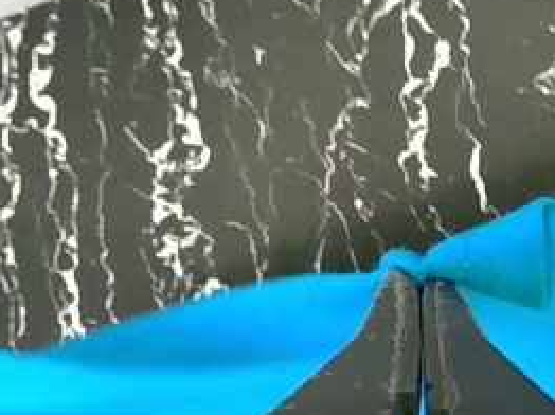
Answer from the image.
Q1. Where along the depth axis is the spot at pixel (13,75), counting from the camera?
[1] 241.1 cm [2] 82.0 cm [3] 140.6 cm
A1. [2]

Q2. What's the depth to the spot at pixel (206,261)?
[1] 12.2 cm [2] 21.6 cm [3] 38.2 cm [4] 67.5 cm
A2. [4]

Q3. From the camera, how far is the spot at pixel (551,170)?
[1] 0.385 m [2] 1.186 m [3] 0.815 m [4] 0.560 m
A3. [4]

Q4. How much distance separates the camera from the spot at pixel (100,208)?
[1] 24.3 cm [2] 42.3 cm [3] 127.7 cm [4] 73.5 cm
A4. [4]

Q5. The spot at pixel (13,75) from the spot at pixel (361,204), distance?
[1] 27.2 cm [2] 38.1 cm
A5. [2]

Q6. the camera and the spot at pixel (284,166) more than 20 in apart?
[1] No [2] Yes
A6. [2]

